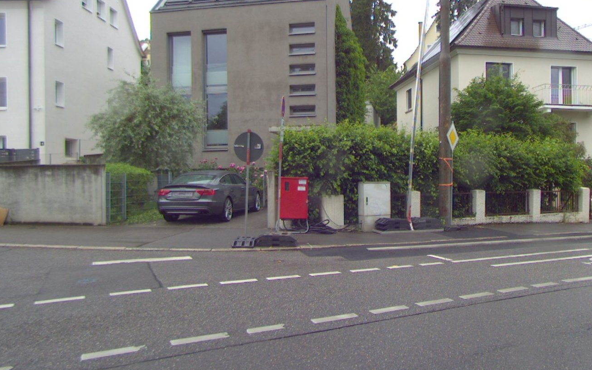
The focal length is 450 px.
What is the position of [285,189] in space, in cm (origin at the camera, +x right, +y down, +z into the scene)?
(-23, 10, 1076)

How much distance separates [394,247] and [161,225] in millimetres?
5947

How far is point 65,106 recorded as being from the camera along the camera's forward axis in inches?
977

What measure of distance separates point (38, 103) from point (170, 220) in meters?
14.7

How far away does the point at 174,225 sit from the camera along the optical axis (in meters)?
11.6

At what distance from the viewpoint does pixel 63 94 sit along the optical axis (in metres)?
24.5

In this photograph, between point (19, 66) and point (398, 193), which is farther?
point (19, 66)

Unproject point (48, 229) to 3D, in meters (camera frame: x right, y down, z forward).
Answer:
(-5.58, 0.98, 10.78)

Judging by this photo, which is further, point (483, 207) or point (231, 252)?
point (483, 207)

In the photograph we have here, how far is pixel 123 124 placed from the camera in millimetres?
15356

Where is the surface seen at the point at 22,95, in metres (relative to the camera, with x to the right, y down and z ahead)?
(-13.24, -4.23, 23.13)

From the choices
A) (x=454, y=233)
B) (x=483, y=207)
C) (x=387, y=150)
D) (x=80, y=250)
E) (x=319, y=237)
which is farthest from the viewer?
(x=483, y=207)

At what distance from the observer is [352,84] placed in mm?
22284

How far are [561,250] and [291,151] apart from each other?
653 centimetres

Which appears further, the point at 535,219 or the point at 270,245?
the point at 535,219

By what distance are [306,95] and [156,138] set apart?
6252mm

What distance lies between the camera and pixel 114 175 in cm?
1292

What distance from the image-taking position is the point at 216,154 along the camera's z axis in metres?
19.4

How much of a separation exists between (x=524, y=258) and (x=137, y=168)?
10.8 meters

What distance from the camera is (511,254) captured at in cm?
808

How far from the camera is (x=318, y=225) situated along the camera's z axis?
1070 centimetres

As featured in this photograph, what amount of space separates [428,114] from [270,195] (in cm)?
1807

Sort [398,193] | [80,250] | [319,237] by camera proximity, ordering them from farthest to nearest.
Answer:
[398,193] → [319,237] → [80,250]
